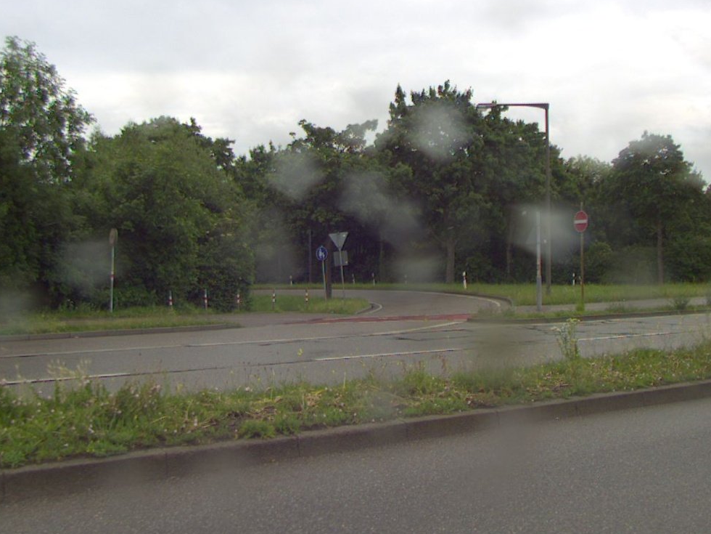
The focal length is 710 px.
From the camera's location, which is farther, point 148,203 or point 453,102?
point 453,102

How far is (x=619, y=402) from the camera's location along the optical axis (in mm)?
7106

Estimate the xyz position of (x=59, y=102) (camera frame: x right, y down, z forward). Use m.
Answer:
(-8.90, -4.76, 20.83)

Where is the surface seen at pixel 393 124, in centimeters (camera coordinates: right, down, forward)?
(256, -944, 4933)

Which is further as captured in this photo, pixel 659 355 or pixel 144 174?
pixel 144 174

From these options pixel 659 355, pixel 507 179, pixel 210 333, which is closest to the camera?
pixel 659 355

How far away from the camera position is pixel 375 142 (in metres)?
49.1

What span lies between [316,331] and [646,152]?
49192 mm

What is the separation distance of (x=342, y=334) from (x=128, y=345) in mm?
4072

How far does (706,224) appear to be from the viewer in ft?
231

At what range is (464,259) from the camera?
65583mm

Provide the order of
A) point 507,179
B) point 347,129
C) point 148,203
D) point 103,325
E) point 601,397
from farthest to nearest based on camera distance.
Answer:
point 507,179, point 347,129, point 148,203, point 103,325, point 601,397

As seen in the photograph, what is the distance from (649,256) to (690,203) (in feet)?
50.6

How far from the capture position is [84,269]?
25.2 m

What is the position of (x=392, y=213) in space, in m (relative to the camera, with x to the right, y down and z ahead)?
(3.33, -4.81, 66.78)

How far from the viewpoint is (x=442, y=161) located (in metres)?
48.5

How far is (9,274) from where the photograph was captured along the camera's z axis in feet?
69.7

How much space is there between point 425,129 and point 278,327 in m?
41.1

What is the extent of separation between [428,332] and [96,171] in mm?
15572

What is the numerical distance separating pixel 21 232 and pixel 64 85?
4.58m

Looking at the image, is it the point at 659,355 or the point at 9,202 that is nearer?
the point at 659,355

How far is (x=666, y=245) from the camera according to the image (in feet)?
196

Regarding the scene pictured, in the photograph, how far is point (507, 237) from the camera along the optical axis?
6373 cm
